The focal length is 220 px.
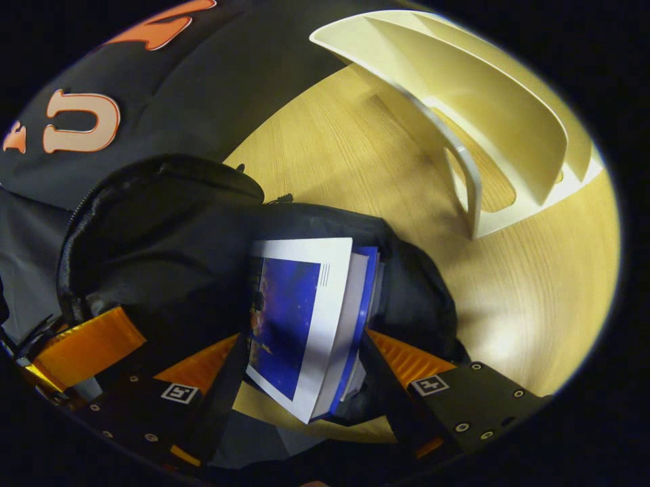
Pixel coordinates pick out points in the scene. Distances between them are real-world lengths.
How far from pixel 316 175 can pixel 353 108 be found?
0.156 m

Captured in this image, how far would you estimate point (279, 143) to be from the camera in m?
0.414

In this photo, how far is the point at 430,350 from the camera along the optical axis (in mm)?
141

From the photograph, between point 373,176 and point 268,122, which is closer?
point 373,176

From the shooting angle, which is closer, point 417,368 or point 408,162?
point 417,368

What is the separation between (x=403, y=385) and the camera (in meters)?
0.074

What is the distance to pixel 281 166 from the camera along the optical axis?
38.2 centimetres

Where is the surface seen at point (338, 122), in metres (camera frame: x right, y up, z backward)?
(0.031, 0.229, -0.312)

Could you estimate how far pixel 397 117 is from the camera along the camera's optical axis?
223 millimetres

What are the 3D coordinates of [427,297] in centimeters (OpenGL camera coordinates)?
(8.4, -4.8, -15.7)

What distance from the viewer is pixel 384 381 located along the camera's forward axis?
0.288 feet

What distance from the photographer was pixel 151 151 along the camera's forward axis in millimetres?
425

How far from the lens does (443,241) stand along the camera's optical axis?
0.584ft

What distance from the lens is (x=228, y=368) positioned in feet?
0.304

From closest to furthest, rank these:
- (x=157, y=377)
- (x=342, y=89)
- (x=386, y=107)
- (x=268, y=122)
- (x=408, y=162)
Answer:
(x=157, y=377) < (x=408, y=162) < (x=386, y=107) < (x=342, y=89) < (x=268, y=122)

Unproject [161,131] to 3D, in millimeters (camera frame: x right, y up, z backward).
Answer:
(-413, 348, -378)

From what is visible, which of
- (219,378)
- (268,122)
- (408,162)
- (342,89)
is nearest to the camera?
(219,378)

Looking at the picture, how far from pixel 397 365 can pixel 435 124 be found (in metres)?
0.133

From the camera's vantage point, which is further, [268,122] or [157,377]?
[268,122]

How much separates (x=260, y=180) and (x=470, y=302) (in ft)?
1.396

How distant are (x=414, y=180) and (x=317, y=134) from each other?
8.54 inches

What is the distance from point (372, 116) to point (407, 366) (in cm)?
33.7

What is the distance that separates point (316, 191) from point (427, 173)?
0.157m
